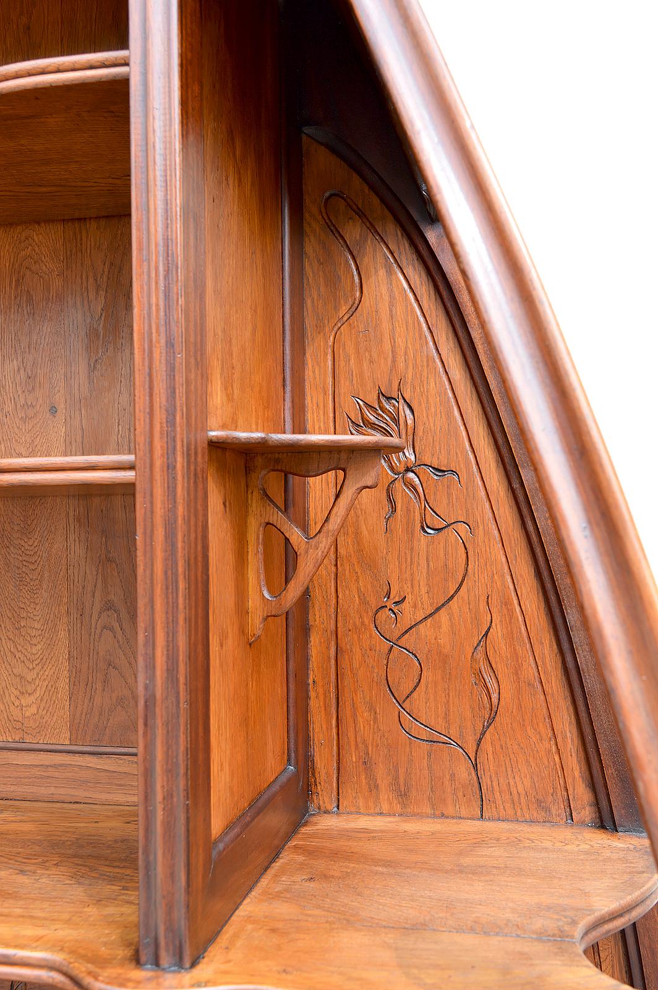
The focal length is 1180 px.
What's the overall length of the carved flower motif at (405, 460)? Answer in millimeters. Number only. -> 144
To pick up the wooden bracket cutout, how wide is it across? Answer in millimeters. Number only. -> 131
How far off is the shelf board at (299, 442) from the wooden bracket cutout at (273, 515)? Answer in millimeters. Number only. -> 92
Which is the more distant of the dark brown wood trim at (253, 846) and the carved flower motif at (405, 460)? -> carved flower motif
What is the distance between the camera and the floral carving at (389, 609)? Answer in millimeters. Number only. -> 1108
